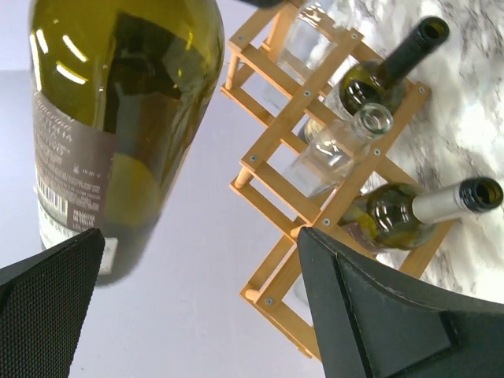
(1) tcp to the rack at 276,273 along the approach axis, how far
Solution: Still 0.078 m.
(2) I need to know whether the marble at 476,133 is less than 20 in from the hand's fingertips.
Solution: yes
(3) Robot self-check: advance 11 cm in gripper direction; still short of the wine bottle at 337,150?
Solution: yes
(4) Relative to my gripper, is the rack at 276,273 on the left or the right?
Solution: Right, I think.
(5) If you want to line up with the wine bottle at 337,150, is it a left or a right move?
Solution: Hmm, right.
